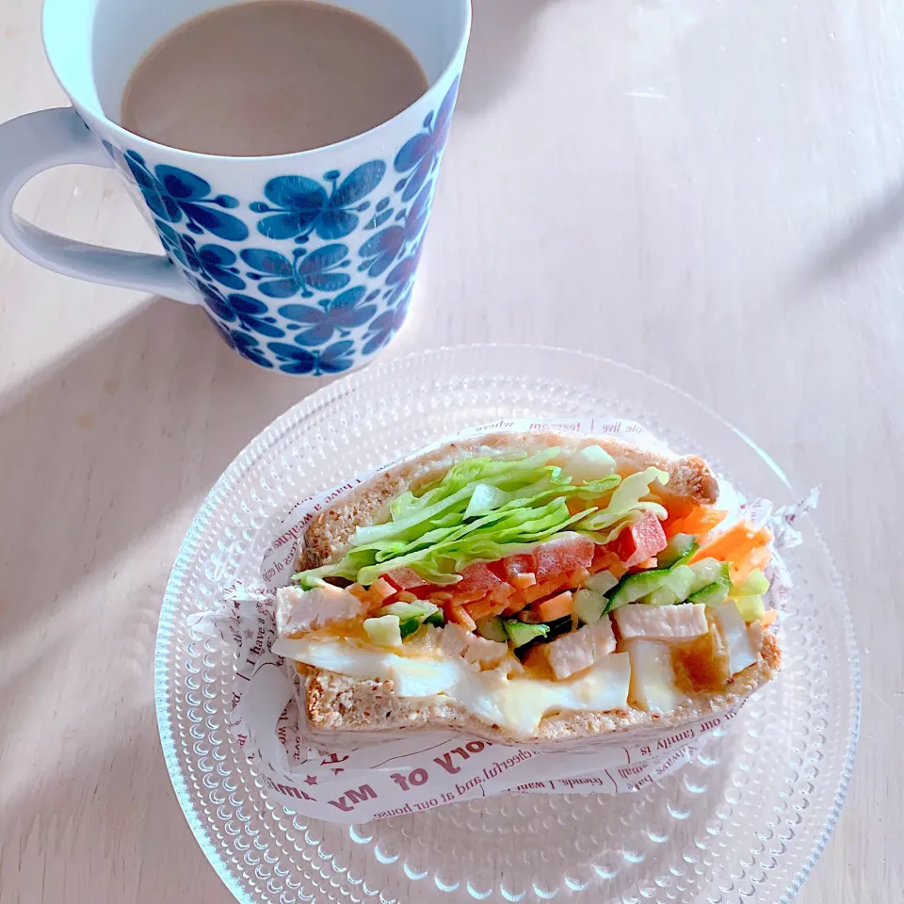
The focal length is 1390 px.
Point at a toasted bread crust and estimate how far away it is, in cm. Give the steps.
Location: (449, 714)
Endpoints: (306, 714), (777, 672)
Span in pixels = √((777 - 306)² + (714 - 672)²) = 473 px
Physical span ≈ 10.8 cm
Depth = focal length × physical span / span in pixels = 1390 × 10.8 / 473 = 31.7 cm
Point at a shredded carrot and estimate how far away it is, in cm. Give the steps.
Location: (734, 543)
Endpoints: (690, 559), (770, 531)
Span in pixels = √((770 - 690)² + (559 - 531)²) = 85 px
Physical span ≈ 2.1 cm
Depth = focal length × physical span / span in pixels = 1390 × 2.1 / 85 = 34.3 cm
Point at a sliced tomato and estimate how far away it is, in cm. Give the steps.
Location: (639, 540)
Endpoints: (618, 556), (661, 524)
Span in pixels = √((661 - 618)² + (556 - 524)²) = 54 px
Physical span ≈ 1.3 cm
Depth = focal length × physical span / span in pixels = 1390 × 1.3 / 54 = 33.5 cm
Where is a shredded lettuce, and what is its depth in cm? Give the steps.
Location: (491, 519)
Endpoints: (293, 578), (666, 476)
Span in pixels = √((666 - 293)² + (578 - 476)²) = 387 px
Physical span ≈ 9.0 cm
Depth = focal length × physical span / span in pixels = 1390 × 9.0 / 387 = 32.3 cm
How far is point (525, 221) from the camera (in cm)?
40.4
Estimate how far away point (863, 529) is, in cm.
37.1
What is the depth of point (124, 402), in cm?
37.9
